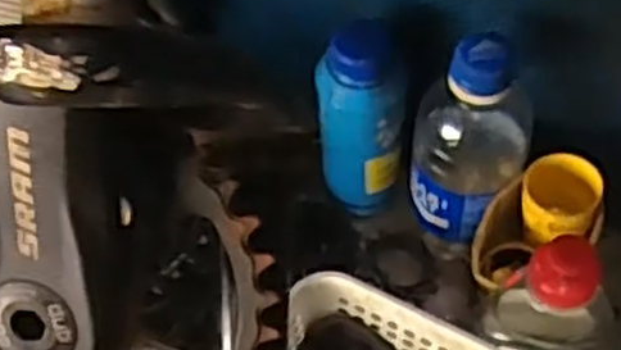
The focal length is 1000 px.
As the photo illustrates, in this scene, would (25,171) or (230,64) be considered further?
(25,171)

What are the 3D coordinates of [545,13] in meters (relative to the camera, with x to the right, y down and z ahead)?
(0.118, -0.081, 0.506)

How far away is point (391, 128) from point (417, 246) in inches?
3.80

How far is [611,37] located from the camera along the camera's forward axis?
507 mm

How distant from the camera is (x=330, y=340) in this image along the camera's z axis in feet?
1.784

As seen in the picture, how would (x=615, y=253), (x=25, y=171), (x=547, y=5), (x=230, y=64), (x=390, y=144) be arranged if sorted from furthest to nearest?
(x=615, y=253) > (x=390, y=144) > (x=547, y=5) > (x=25, y=171) > (x=230, y=64)

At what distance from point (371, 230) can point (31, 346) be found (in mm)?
355

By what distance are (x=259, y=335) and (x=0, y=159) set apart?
0.312 feet

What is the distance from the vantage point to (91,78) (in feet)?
0.525

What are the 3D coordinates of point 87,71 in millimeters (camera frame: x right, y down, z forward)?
(-35, -17, 159)

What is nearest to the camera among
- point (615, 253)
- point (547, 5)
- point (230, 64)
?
point (230, 64)

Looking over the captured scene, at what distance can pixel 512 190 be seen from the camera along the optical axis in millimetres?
536

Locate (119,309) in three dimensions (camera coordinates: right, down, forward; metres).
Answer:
(-0.058, 0.041, 0.303)

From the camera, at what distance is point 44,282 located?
0.290 m

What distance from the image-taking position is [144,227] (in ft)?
0.978

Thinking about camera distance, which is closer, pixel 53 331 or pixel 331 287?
pixel 53 331

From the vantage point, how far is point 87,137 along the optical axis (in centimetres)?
26.5

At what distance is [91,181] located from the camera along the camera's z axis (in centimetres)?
27.1

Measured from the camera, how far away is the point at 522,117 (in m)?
0.533

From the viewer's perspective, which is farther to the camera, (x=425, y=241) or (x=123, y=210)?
(x=425, y=241)

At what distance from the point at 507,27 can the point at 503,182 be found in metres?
0.082

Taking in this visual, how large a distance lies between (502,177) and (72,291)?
30.1 cm
